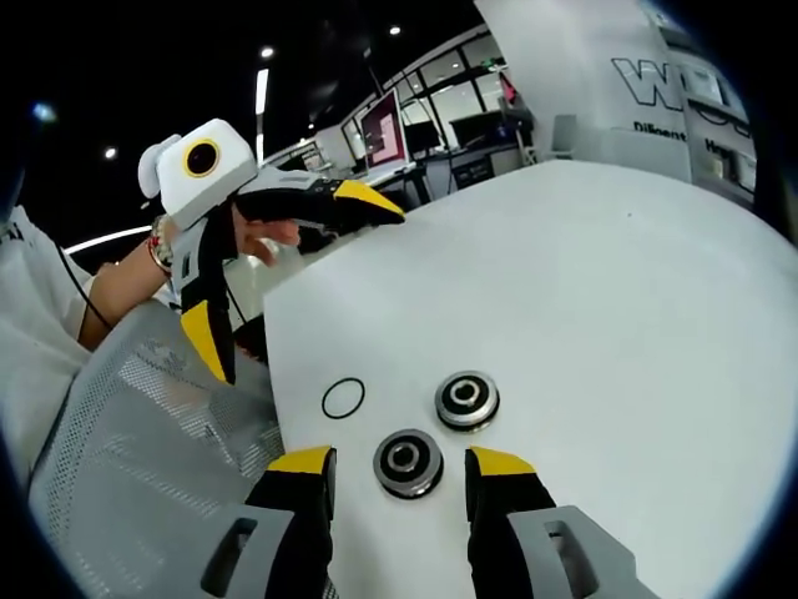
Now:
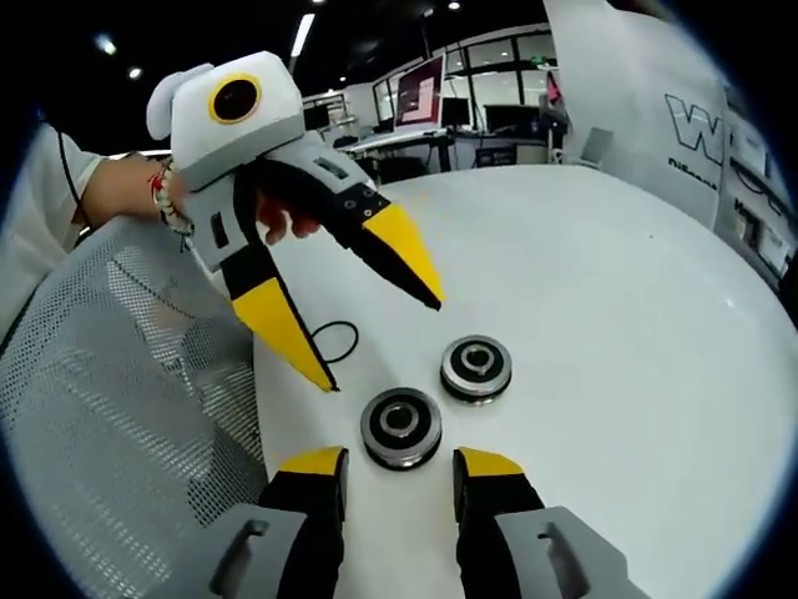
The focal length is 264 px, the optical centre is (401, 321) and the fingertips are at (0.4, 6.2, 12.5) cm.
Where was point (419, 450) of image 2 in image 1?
[425, 479]
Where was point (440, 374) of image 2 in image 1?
[436, 412]
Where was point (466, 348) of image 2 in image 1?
[454, 386]
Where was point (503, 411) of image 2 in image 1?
[500, 429]
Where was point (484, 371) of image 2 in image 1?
[472, 402]
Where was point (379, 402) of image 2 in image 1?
[386, 445]
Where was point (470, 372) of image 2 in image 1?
[460, 406]
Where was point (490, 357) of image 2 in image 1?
[476, 389]
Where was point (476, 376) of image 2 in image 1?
[466, 408]
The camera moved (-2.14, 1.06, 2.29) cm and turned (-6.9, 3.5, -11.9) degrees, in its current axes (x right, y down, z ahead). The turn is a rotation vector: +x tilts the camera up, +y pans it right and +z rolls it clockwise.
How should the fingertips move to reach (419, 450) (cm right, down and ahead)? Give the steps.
Match in image 1: (425, 479)
Lens distortion: too large to triangulate
Depth by eye ≈ 11.4 cm
Right of the camera ≈ 0.9 cm
Down from the camera ≈ 6.0 cm
Offset = (right, down, depth) - fingertips = (0.9, 6.0, 11.4) - (0.4, 6.2, 12.5) = (0.5, -0.2, -1.1) cm
Is that point where the fingertips would close? yes
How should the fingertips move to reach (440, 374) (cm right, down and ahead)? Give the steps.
Match in image 1: (436, 412)
Lens distortion: small
Without the rotation = (436, 412) rotated by (6.9, -3.5, 11.9) degrees = (403, 381)
Parallax in x = 403 - 440 = -37 px
Pixels from centre = 403 - 401 = 2 px
Depth = (focal length * move right - pixels from centre * move ahead) / parallax = (264 * (-2.14) - 2 * 2.29) / (-37) = (-564.96 - 4.58) / (-37) = -569.54 / (-37) = 15.4 cm
Right of the camera = (x - centre x) * depth / focal length = (440 - 401) * 15.4 / 264 = 2.3 cm
Down from the camera = (y - centre y) * depth / focal length = (374 - 321) * 15.4 / 264 = 3.1 cm
Offset = (right, down, depth) - fingertips = (2.3, 3.1, 15.4) - (0.4, 6.2, 12.5) = (1.9, -3.1, 2.9) cm
Is that point where the fingertips would close? no
